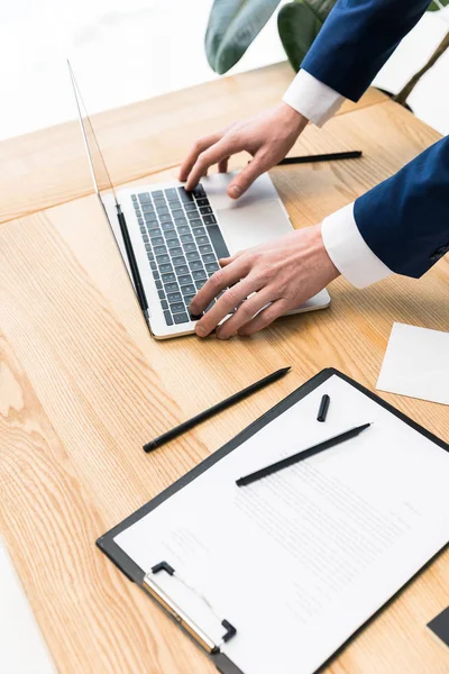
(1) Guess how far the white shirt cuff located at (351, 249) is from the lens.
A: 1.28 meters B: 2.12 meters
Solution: A
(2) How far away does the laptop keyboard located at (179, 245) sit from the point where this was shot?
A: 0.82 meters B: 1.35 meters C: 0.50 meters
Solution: B
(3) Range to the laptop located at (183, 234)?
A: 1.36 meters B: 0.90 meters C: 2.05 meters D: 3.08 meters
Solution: A
